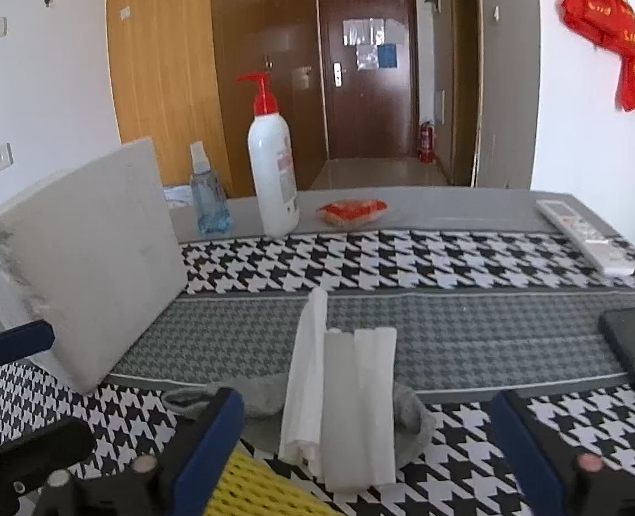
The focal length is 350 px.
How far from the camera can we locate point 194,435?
0.08m

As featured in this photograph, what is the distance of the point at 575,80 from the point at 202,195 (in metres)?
1.33

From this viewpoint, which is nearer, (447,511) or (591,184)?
(447,511)

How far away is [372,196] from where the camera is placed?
498 mm

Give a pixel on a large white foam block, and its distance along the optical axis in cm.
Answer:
[79,259], 21.7 cm

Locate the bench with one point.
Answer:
[477, 308]

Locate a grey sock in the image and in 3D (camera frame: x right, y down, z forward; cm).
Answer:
[410, 422], at (4.7, 8.4, 15.7)

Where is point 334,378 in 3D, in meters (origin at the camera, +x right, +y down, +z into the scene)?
(0.009, 0.071, 0.196)

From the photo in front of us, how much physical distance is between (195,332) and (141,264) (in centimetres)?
8.0

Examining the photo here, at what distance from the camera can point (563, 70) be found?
0.89 metres

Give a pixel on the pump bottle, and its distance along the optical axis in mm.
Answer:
(274, 168), 376 mm

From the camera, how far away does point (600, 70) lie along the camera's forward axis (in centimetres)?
83.4

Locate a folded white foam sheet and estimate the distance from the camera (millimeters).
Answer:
(349, 410), 174 millimeters

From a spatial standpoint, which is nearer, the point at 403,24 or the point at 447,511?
the point at 447,511

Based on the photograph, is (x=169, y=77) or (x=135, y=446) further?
(x=169, y=77)

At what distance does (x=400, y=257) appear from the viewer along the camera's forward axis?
0.34 metres

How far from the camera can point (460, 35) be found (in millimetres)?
2038

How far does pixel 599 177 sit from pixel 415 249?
1.31 meters

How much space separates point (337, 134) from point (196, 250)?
3.56 m

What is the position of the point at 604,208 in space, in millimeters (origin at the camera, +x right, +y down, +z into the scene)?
(1225, -265, 1098)

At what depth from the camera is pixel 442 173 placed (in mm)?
3052

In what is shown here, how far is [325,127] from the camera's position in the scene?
3673mm
